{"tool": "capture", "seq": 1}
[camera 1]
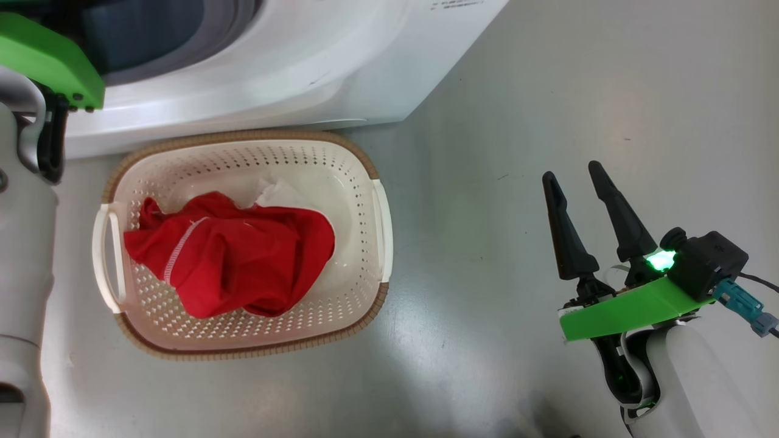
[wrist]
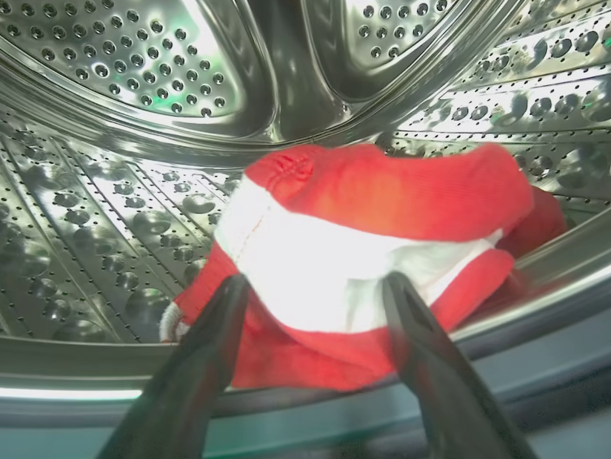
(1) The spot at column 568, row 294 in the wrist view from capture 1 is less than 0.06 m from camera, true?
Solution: No
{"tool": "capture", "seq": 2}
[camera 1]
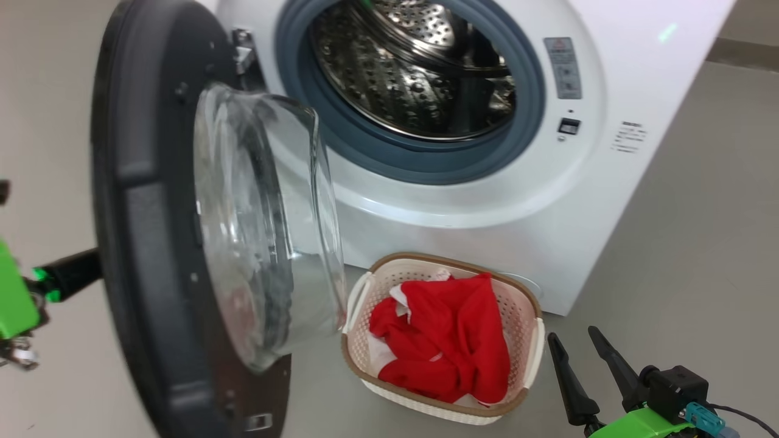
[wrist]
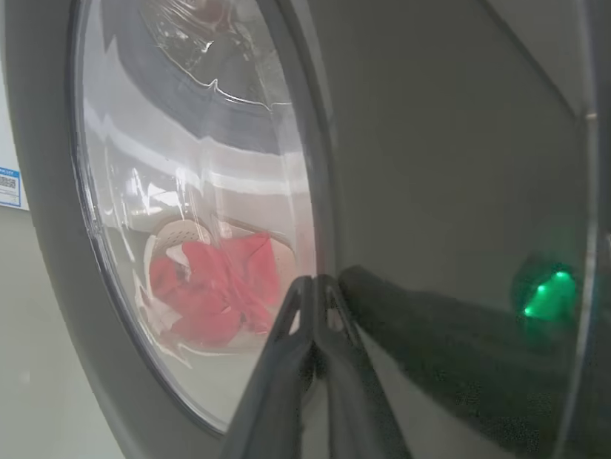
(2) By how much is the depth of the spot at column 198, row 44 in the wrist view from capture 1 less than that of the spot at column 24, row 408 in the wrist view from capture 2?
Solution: 0.219 m
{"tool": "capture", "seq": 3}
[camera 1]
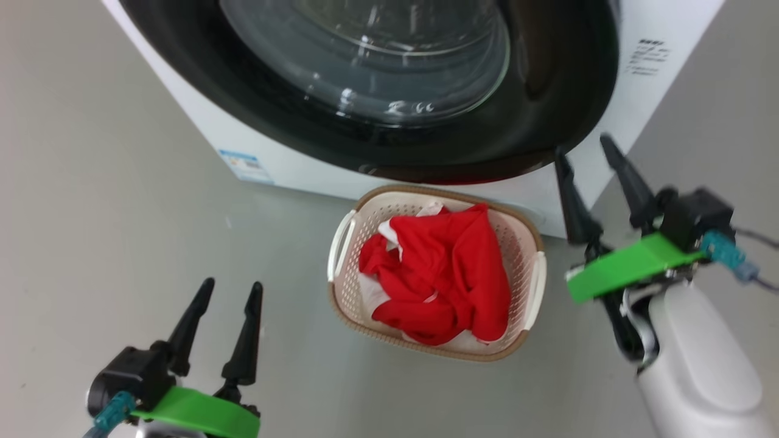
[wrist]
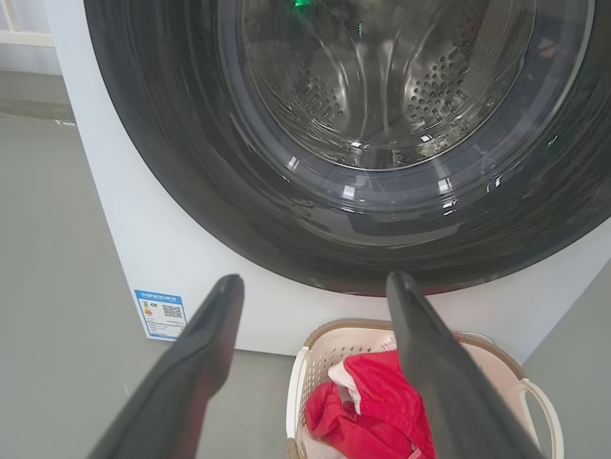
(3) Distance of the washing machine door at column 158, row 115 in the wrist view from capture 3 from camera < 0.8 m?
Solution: Yes
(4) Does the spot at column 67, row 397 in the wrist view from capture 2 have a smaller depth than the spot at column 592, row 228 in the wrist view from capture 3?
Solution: No
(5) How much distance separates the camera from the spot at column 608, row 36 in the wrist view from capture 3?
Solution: 0.272 m
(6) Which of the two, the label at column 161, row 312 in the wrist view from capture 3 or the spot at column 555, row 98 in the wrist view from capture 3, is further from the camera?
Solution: The label at column 161, row 312 in the wrist view from capture 3
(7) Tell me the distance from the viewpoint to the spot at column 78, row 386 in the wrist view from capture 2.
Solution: 0.594 m
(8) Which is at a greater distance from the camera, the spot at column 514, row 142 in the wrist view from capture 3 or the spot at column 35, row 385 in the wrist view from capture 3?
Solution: The spot at column 35, row 385 in the wrist view from capture 3
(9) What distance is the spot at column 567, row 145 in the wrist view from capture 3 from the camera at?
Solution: 0.318 m
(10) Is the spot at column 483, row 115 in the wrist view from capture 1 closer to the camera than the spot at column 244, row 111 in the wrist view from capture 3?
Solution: Yes
